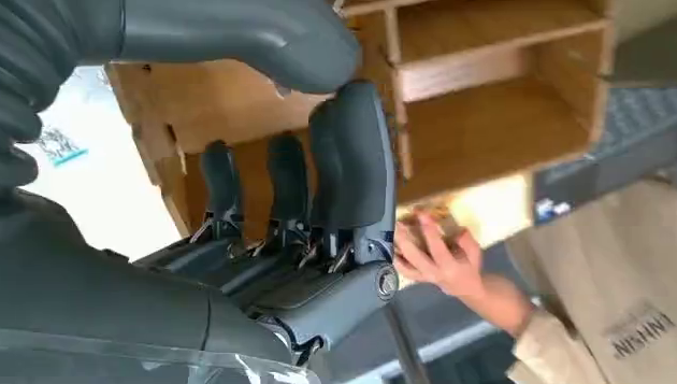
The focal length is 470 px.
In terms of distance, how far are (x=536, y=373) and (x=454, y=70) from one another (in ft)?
1.851

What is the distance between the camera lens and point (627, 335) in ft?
2.210

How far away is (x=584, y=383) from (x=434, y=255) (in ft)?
1.172

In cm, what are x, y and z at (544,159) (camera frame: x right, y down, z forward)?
(11.3, -1.8, 25.2)

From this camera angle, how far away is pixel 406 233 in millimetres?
509

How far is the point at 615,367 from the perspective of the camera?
668mm

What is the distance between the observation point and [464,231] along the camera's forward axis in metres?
0.535

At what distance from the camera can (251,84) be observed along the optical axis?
0.256 m

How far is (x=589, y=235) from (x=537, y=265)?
9.8cm

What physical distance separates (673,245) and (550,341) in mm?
249

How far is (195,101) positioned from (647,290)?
0.722 meters

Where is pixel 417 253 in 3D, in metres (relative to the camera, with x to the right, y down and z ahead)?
(0.089, 0.069, 0.520)

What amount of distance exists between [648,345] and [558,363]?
133 mm

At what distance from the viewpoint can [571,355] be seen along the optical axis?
2.211ft

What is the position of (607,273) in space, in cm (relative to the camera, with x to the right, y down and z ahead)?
(42.3, 12.8, 71.3)

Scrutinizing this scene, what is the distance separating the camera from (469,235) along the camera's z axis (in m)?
0.538

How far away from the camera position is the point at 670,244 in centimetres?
69.8

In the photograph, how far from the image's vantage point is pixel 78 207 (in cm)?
31.1
